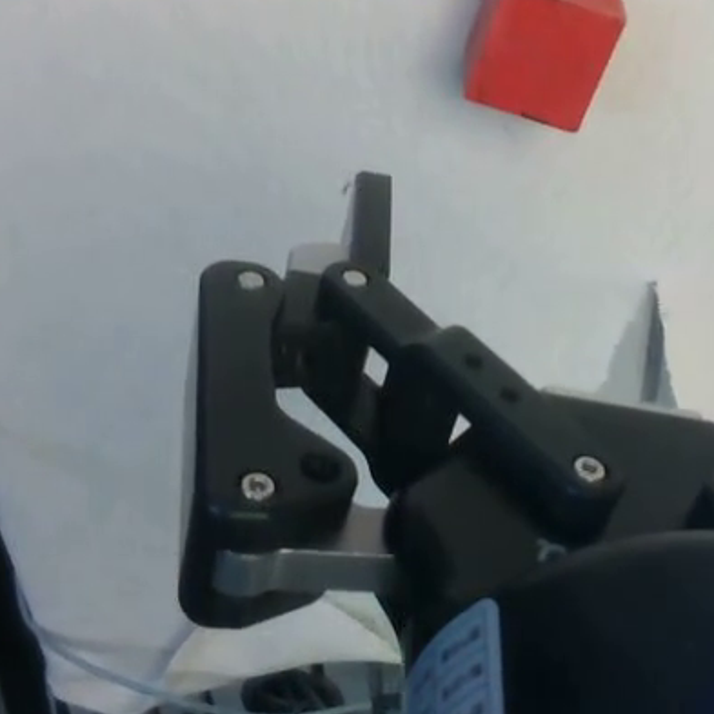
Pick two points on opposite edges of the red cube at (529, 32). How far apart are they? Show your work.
True span ~ 5.8 cm
Opposite edges: (477, 14), (609, 60)
Apparent span = sqrt((609 - 477)**2 + (60 - 14)**2) = 140 px
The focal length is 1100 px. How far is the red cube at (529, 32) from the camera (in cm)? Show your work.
Depth = focal length * true span / apparent span = 1100 * 5.8 / 140 = 45.6 cm
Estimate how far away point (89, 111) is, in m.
0.502
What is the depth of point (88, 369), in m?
0.595
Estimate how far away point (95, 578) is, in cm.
70.0
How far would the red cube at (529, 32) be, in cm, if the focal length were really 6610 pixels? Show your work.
Depth = focal length * true span / apparent span = 6610 * 5.8 / 140 = 273.8 cm
